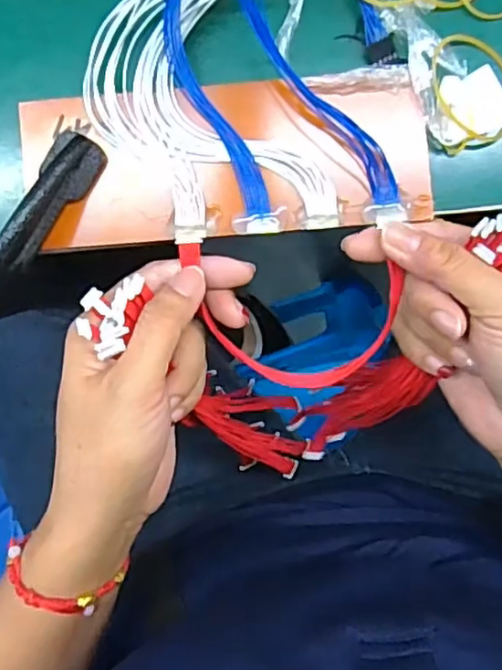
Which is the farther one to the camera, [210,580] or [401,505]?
[401,505]

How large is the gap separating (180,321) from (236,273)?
4.1 centimetres

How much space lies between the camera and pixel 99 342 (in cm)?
28.9

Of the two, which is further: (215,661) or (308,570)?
(308,570)

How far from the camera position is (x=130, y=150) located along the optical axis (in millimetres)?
302

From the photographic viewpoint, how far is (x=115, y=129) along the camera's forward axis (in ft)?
0.990

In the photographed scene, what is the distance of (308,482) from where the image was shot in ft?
1.498

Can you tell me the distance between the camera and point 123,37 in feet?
0.974

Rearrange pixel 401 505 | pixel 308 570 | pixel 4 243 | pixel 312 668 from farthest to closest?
pixel 401 505
pixel 308 570
pixel 4 243
pixel 312 668

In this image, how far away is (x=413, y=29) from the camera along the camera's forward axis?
0.931 feet

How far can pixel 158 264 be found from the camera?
1.019ft

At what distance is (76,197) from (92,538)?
0.518 ft

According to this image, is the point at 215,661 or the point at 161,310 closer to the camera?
the point at 215,661

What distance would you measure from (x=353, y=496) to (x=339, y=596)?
15.4cm

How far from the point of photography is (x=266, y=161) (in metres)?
0.298

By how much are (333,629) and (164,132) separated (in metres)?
0.227

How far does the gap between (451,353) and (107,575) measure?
199 mm

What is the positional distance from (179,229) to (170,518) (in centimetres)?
23.2

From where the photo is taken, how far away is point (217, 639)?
26.9 cm

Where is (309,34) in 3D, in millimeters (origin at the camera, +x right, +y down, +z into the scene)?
(29, -147, 298)

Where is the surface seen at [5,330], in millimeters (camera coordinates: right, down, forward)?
(-191, -4, 502)

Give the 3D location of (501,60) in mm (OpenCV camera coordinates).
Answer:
(120, -132, 292)

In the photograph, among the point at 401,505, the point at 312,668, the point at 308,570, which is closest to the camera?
the point at 312,668
